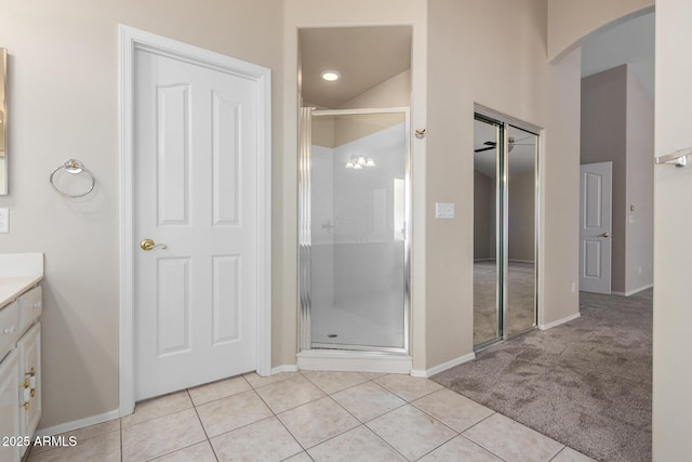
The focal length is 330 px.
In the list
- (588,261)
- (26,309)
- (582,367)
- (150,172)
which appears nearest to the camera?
(26,309)

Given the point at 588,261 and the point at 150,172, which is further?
the point at 588,261

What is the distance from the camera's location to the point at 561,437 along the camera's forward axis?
1654 millimetres

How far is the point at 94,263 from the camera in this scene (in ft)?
5.85

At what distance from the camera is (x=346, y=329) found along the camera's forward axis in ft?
8.72

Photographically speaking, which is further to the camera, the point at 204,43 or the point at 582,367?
the point at 582,367

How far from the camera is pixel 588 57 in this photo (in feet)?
15.7

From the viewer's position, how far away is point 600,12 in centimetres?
298

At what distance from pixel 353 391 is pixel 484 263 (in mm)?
1629

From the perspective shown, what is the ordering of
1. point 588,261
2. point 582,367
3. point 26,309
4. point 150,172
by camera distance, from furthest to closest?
point 588,261
point 582,367
point 150,172
point 26,309

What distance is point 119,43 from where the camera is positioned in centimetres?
181

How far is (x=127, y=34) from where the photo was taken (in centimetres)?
183

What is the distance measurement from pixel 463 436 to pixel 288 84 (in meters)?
2.43

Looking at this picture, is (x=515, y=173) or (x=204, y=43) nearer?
(x=204, y=43)

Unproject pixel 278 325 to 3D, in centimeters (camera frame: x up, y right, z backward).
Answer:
(-68, -49, -239)

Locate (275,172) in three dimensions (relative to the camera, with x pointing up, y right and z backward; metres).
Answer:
(0.41, -0.50, -2.36)

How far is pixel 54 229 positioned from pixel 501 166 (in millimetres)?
3315

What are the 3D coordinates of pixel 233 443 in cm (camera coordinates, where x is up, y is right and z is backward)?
(-103, -55, -161)

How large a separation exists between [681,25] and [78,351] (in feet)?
9.74

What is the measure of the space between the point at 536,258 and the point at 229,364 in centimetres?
305

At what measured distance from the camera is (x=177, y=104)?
2061 millimetres

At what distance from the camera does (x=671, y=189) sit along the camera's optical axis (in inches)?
47.2

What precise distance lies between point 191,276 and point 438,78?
7.18 feet
